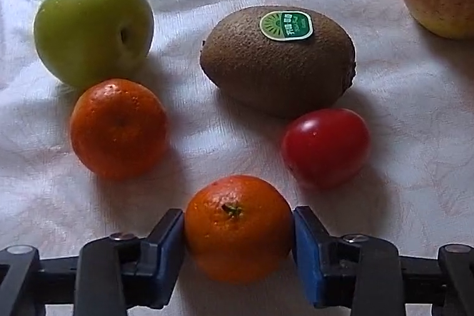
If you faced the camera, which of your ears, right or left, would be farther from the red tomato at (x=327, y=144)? right
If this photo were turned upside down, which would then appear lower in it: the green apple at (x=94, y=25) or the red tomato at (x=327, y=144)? the green apple
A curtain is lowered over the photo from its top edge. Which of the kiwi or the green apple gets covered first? the green apple
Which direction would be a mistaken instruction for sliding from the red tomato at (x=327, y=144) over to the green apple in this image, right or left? right
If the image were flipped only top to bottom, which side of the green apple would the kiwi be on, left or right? right
